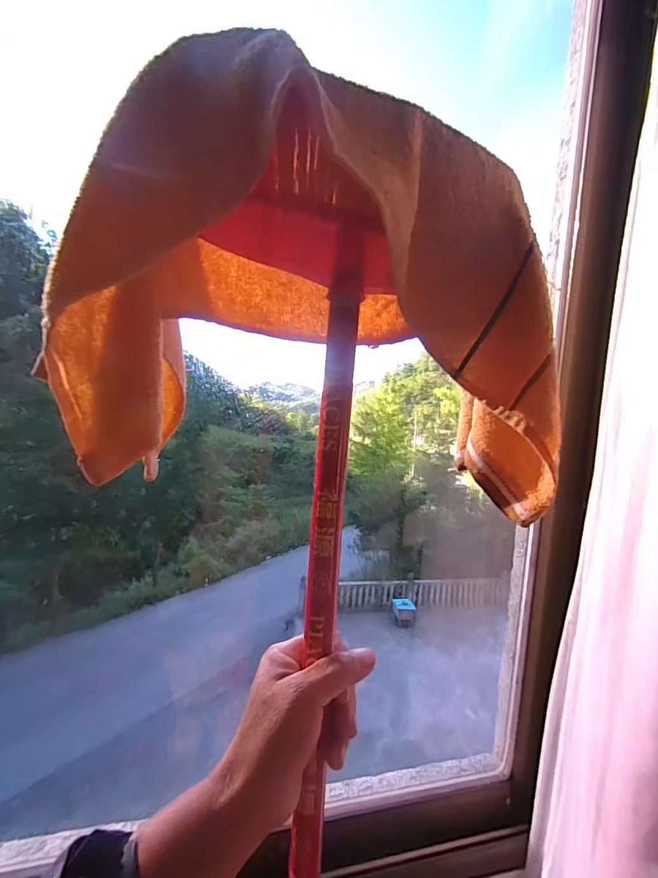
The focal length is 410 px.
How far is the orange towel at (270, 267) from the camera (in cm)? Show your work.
Edges: (42, 299), (550, 299)
True span ≈ 36.2 cm
Span in the image = 550 - 42 = 508 px
Distance from the camera = focal length * true span / span in the image = 410 * 36.2 / 508 = 29.2 cm
